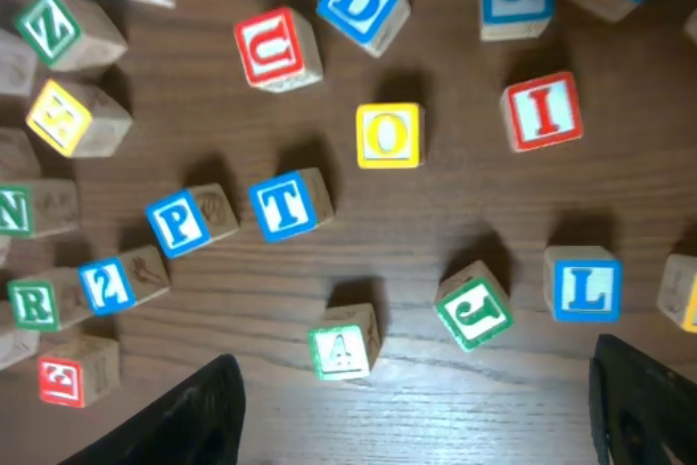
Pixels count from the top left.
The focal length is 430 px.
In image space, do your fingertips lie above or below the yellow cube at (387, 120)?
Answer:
Below.
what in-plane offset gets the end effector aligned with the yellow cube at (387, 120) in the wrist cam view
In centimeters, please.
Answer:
0.9 left and 3.1 up
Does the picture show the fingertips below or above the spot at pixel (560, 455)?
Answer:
Above.
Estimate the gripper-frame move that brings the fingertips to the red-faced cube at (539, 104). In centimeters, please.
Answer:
5.9 right, 4.0 up and 12.5 forward
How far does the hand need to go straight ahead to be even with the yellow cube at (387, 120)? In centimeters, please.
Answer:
13.3
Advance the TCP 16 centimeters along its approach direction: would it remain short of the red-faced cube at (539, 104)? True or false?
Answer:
False.
